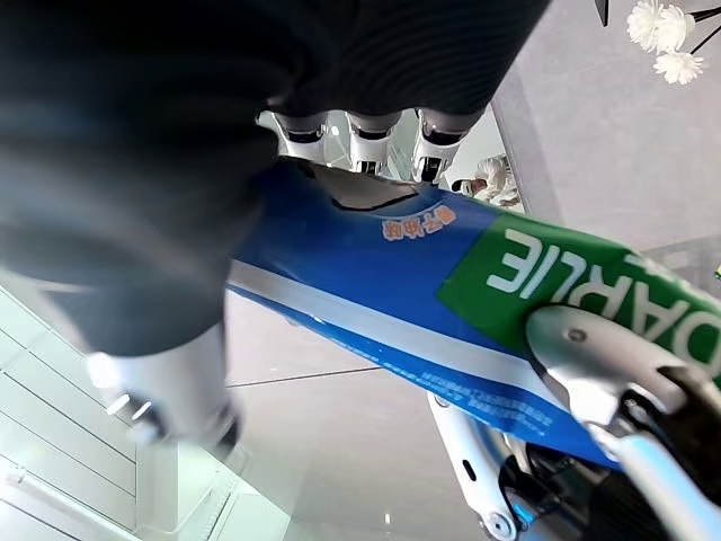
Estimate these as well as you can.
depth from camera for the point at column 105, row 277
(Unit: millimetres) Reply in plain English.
71 millimeters or so.

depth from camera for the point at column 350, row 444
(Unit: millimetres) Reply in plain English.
1088 millimeters or so.

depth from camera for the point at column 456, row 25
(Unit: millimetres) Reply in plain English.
70 millimeters or so.

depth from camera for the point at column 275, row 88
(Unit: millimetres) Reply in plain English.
66 millimeters or so.

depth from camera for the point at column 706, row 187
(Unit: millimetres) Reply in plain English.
478 millimeters or so.

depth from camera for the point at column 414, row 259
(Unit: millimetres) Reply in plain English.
90 millimeters or so.

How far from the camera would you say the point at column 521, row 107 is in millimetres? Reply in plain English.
About 499 millimeters from the camera.

